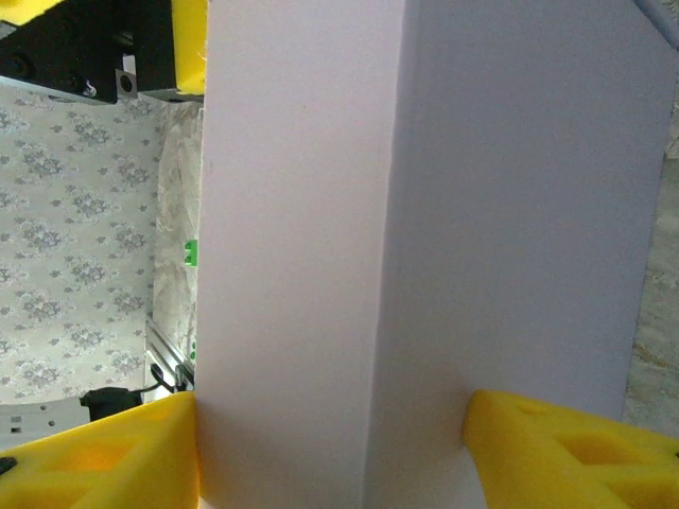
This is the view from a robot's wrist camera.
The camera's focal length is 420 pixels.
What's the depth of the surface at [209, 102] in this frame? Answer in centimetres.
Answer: 8.1 cm
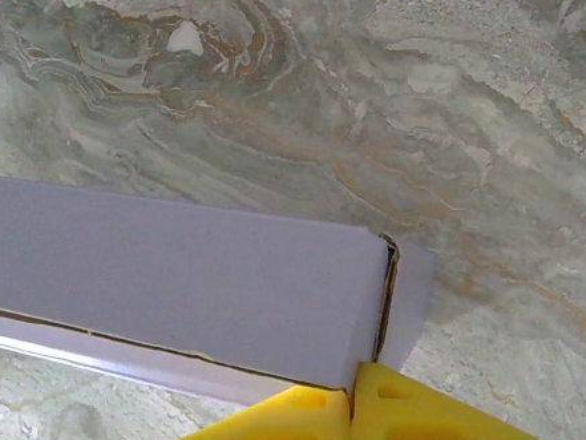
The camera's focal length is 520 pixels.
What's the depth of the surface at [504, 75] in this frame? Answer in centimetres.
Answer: 22.9 cm
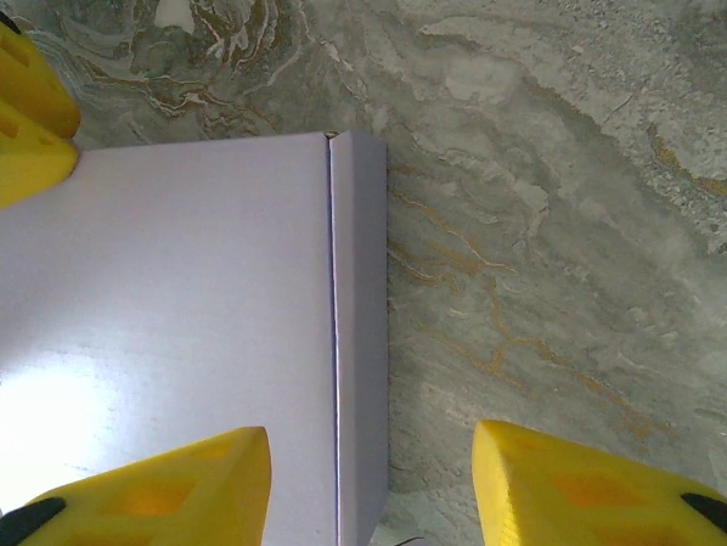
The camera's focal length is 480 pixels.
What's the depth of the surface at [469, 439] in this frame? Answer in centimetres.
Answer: 17.9 cm
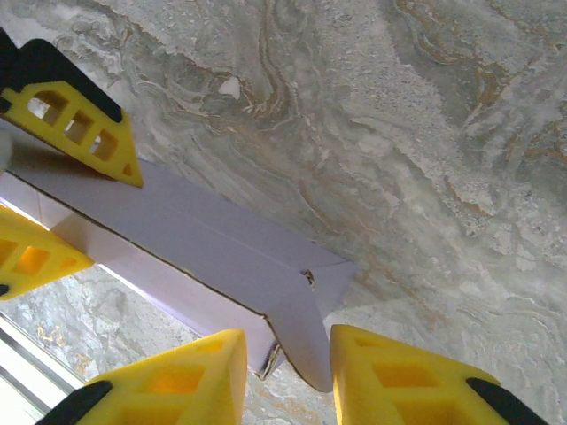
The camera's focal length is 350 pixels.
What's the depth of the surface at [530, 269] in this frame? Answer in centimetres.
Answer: 22.0 cm
